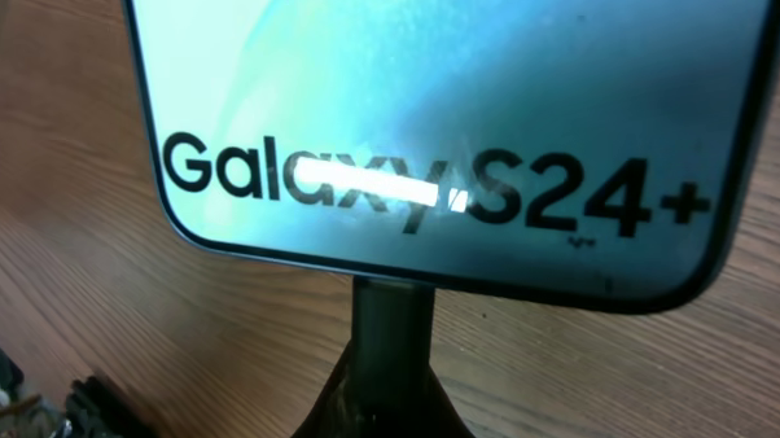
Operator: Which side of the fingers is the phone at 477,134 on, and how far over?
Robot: right 0.010 meters
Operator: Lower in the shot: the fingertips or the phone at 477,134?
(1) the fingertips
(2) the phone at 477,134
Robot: 1
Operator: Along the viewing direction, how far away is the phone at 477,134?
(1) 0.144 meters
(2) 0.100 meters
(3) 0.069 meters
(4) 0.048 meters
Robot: 4
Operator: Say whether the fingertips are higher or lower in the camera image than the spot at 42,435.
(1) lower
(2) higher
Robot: 2
